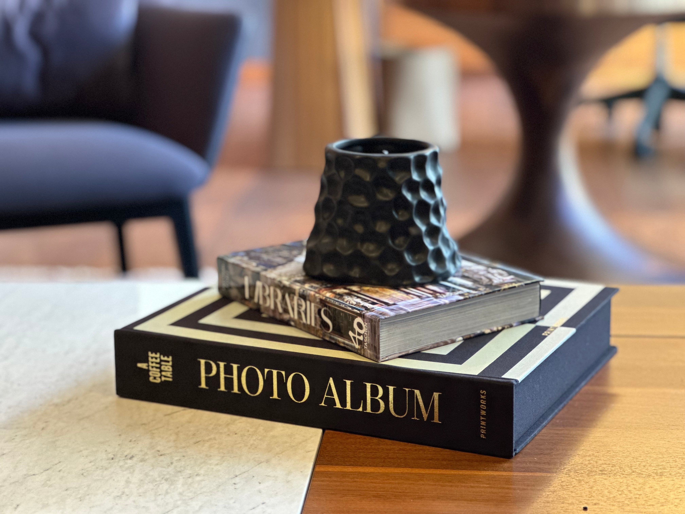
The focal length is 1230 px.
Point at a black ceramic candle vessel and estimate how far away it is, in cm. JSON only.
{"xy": [381, 216], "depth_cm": 92.7}
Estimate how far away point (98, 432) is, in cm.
91.0
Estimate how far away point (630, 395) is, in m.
0.963
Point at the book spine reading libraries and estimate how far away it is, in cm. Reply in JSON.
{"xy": [306, 310], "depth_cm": 92.9}
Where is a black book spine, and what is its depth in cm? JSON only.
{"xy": [317, 391], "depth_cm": 89.8}
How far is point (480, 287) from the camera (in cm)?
92.1
